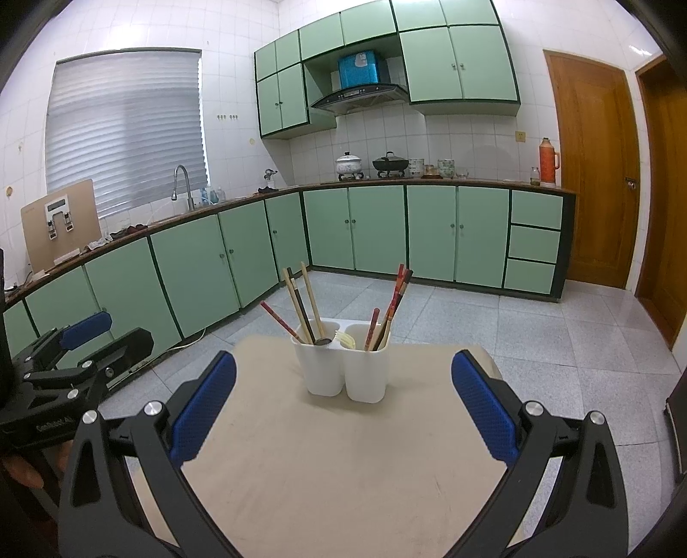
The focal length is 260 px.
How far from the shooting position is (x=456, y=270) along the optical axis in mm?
1763

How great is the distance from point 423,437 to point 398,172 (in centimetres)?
205.1

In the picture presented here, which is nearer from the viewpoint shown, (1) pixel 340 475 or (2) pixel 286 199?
(1) pixel 340 475

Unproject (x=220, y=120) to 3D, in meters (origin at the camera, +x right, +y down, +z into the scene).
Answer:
(-1.132, -1.456, 1.866)

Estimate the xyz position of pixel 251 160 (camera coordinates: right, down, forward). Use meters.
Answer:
(-0.915, -1.181, 2.273)

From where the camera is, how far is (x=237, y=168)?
215.7 cm

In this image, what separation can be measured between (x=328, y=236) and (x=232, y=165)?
113.1cm

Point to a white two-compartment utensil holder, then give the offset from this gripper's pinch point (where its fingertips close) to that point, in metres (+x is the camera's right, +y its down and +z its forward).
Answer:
[346, 368], offset (0.001, 0.098, 0.263)

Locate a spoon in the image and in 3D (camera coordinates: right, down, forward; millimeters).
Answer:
[323,341], at (-32, 91, 387)

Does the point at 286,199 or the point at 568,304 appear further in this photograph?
the point at 286,199

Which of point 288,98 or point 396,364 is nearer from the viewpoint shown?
point 396,364

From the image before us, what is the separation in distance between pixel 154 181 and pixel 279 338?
1.806 metres

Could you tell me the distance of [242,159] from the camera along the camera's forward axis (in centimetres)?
218.6

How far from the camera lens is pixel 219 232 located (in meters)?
1.536

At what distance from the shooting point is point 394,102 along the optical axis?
193.7 centimetres

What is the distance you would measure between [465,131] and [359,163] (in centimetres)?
96.9

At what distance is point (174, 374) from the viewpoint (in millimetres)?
1202

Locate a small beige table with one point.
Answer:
(339,451)

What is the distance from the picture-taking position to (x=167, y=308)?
130.9 centimetres

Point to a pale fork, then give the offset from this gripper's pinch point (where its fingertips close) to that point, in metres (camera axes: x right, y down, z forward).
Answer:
[346, 340], offset (0.001, 0.055, 0.271)

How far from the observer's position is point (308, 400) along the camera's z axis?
0.432 m
